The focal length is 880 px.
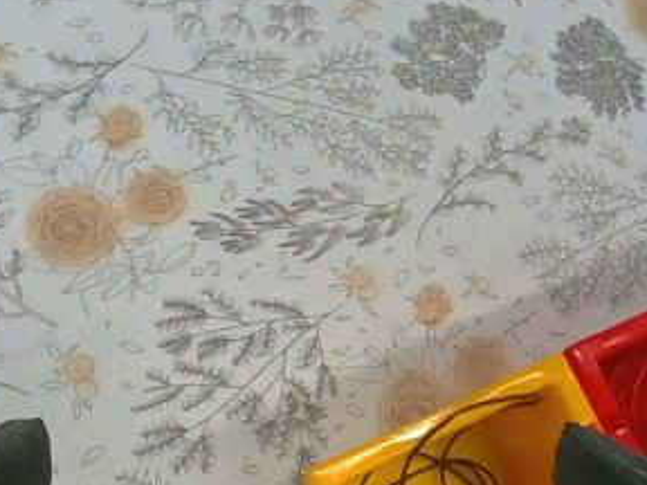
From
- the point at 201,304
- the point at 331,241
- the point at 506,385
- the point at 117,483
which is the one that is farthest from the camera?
the point at 331,241

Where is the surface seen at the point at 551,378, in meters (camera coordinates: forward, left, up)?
(0.350, -0.091, -0.055)

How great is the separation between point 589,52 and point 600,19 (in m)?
0.025

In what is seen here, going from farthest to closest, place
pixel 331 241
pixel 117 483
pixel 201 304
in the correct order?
pixel 331 241, pixel 201 304, pixel 117 483

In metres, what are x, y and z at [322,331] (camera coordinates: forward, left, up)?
(0.416, 0.000, -0.042)

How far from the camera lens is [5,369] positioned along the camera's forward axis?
375 mm

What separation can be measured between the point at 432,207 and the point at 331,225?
0.055 m

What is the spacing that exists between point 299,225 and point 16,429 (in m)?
0.302

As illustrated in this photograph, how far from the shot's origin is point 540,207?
1.540 ft

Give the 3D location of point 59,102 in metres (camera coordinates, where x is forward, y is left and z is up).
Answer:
(0.423, 0.125, 0.066)

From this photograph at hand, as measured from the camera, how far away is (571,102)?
497mm

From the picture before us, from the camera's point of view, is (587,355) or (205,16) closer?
(587,355)

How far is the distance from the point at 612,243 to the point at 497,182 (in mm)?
70

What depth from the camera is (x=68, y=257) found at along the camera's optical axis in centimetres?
39.9

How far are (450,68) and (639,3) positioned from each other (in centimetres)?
13.5

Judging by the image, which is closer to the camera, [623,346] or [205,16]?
[623,346]

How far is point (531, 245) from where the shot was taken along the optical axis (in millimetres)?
460

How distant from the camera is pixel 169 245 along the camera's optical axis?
412 millimetres

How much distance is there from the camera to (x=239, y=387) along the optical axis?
1.303 feet

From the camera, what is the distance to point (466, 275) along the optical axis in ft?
1.460

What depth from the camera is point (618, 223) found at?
0.478m

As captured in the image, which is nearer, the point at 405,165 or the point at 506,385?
the point at 506,385

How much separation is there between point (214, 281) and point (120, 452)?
0.294 feet
